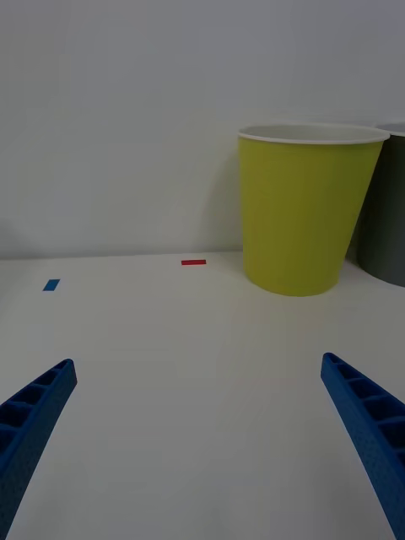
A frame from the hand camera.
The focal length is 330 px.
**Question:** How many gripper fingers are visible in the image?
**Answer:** Two gripper fingers are visible.

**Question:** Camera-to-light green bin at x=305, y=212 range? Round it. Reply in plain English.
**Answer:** It's 43 cm away.

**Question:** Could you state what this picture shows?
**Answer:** The picture shows a blue two-fingered gripper facing a white surface that holds a yellow-green container, a partly visible dark grey container, and two small flat markings or pieces, one blue and one red.

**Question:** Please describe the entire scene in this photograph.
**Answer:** A yellow-green, cup-shaped container with a pale rim stands on a white surface against a plain, light-coloured wall, with a dark grey container partly visible behind it at the right edge. A small blue piece and a small red piece lie flat on the surface to the left of the containers. Two blue gripper fingers extend into view from the left and right sides in the foreground.

